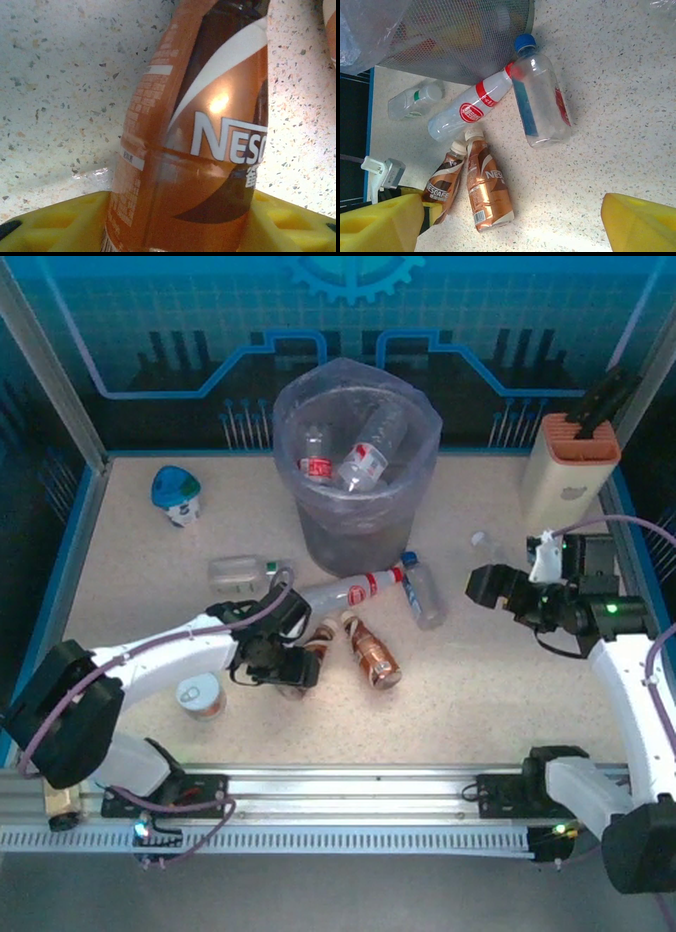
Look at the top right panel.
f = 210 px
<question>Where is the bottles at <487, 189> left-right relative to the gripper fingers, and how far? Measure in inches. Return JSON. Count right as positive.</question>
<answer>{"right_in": -1.3}</answer>
